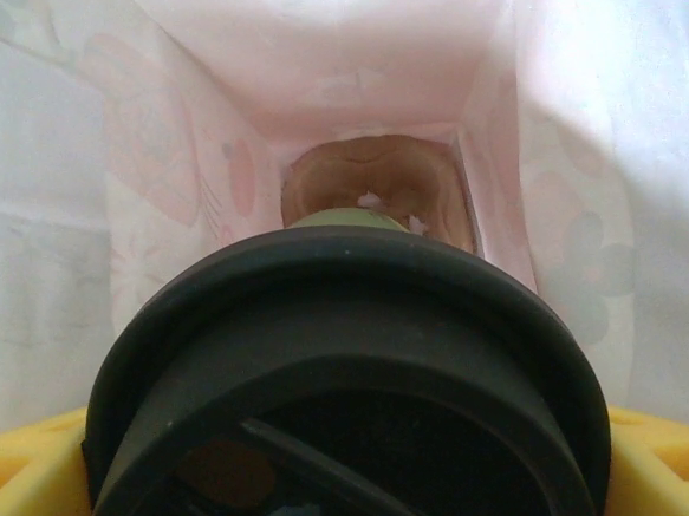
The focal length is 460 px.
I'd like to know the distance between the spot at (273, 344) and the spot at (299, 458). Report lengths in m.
My estimate is 0.016 m.

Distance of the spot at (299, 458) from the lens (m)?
0.061 m or so.

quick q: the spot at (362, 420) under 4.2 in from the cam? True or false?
true

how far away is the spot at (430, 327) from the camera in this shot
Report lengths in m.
It's about 0.062 m away.

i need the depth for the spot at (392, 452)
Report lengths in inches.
It's 2.7 in away.

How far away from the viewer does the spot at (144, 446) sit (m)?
Its depth is about 0.057 m.

